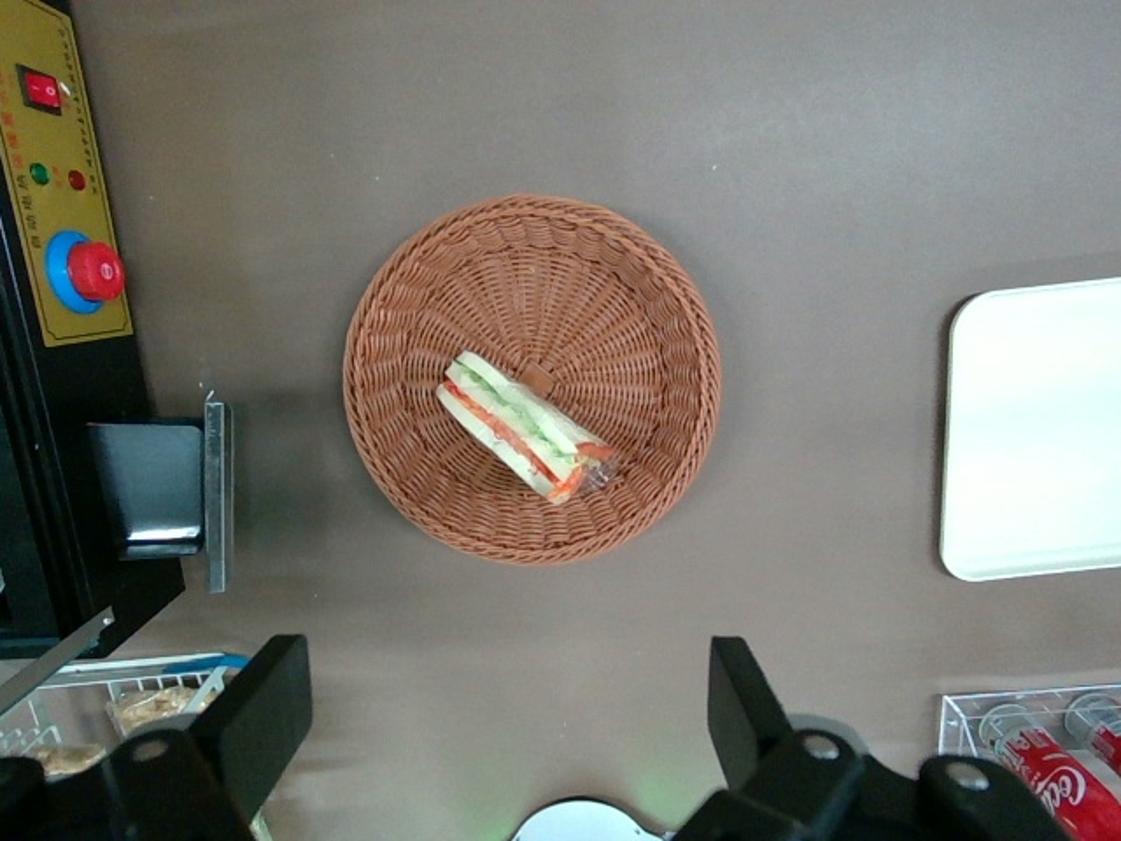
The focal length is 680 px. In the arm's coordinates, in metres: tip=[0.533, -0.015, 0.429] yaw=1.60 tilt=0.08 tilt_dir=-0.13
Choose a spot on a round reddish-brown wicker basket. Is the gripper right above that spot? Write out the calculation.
Round reddish-brown wicker basket: pixel (557, 289)
Spot straight below the gripper: (553, 373)
Offset right in the image ≈ 0.004 m
Offset up in the image ≈ 0.068 m
Image right, in the arm's axes = (cos(yaw), sin(yaw)) = (cos(1.60), sin(1.60)) = (-0.029, 1.000)
Image up, in the arm's axes = (-sin(yaw), cos(yaw)) = (-1.000, -0.029)
Move = offset right × image right + offset up × image up = 0.004 × (-0.029, 1.000) + 0.068 × (-1.000, -0.029) = (-0.068, 0.002) m
New position = tip + move = (0.533, -0.015) + (-0.068, 0.002) = (0.465, -0.013) m
Distance to move = √((-0.068)² + 0.002²) = 0.068 m
Lined up (within 0.02 m)? 0.068 ≥ 0.02, so no
